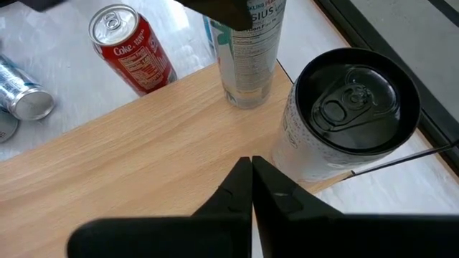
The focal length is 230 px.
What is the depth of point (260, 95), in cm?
25.8
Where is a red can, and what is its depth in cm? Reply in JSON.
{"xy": [128, 46], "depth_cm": 23.6}
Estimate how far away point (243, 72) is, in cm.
21.5
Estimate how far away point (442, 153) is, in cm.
28.2
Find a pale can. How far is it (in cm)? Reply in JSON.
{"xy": [353, 110], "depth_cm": 11.2}
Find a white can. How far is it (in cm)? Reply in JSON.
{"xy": [246, 47], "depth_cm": 18.3}
